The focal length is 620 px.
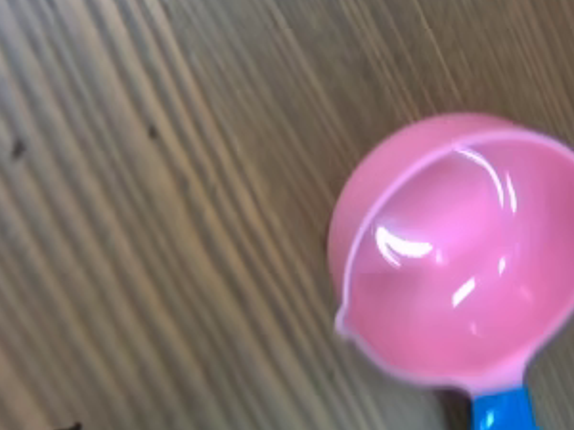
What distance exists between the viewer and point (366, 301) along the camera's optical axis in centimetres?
18.0

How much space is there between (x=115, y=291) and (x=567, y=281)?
130 millimetres

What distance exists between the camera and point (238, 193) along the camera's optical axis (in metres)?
0.18

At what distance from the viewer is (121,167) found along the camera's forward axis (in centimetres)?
17.8

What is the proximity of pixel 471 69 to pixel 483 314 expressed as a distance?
7.4 centimetres

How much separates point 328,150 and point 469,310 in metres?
0.07

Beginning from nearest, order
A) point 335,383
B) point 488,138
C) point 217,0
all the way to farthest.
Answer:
point 488,138
point 217,0
point 335,383

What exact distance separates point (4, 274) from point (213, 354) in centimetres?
6.2

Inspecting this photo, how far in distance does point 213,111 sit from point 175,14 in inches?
1.06

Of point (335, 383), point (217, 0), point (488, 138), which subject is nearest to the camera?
point (488, 138)

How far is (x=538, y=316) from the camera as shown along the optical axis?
0.568ft

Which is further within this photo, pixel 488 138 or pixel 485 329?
pixel 485 329

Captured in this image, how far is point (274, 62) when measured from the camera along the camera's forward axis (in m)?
0.18

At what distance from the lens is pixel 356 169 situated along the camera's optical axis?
18.4 centimetres

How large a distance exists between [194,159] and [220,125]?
0.01 metres

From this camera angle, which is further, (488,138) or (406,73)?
(406,73)

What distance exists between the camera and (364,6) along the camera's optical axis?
17.7cm

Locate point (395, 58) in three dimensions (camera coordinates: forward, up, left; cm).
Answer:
(18.1, 4.5, -3.2)

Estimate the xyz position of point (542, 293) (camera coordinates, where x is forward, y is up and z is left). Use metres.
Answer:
(0.174, -0.023, -0.075)

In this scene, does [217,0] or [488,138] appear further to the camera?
[217,0]

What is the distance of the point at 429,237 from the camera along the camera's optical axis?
0.612 feet

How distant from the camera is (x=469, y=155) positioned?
0.17 m

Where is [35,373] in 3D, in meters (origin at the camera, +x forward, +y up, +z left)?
(0.187, -0.046, 0.072)
